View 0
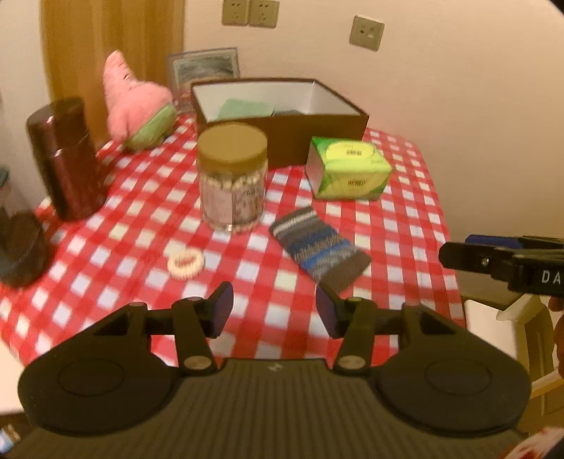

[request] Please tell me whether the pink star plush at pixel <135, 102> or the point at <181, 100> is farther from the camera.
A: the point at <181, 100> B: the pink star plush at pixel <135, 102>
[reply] A
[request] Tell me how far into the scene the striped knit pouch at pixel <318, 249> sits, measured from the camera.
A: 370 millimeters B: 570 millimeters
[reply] A
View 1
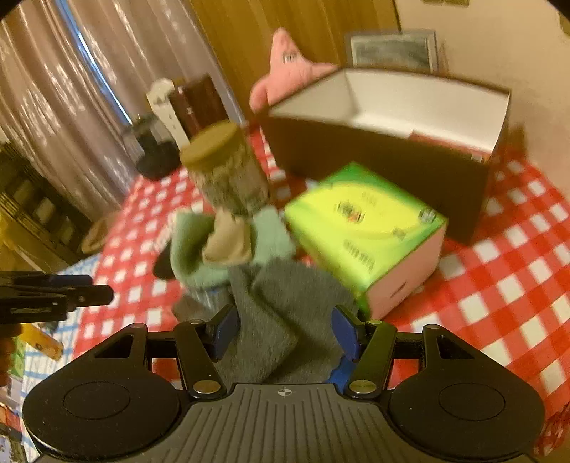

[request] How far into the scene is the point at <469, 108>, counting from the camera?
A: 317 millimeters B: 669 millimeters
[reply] A
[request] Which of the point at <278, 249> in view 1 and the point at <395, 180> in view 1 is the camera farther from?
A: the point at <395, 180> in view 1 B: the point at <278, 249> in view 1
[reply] B
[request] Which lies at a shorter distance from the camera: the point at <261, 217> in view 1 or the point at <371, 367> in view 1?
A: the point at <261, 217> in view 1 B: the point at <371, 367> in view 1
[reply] B
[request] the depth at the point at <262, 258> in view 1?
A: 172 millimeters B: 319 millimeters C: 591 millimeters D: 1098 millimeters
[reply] B
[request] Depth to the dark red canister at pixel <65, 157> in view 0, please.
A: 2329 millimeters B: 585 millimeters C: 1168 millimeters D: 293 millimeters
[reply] D
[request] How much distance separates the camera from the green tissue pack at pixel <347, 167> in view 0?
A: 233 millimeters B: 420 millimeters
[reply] B
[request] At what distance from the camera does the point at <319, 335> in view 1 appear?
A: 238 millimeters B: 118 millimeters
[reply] A
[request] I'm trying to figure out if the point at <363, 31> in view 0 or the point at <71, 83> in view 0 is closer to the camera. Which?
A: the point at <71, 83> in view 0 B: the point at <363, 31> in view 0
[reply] A
